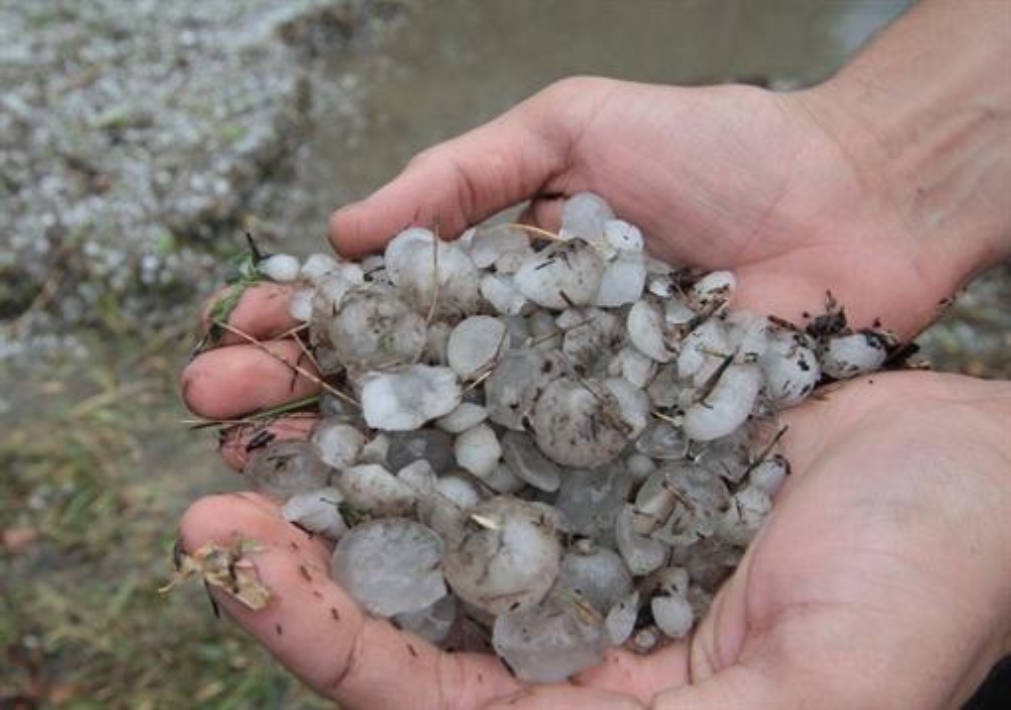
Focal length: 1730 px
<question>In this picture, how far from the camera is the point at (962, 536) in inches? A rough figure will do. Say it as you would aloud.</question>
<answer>fifteen inches</answer>
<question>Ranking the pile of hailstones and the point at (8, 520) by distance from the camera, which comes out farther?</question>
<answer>the point at (8, 520)</answer>
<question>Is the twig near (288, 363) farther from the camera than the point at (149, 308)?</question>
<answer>no</answer>
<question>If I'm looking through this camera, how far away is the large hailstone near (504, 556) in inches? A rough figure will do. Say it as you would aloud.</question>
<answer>fifteen inches</answer>
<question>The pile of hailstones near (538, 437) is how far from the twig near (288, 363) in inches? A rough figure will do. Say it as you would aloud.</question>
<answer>three inches</answer>
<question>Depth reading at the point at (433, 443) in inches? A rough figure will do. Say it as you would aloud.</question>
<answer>sixteen inches</answer>
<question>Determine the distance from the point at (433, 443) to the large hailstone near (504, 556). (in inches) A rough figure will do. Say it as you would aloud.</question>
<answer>two inches</answer>
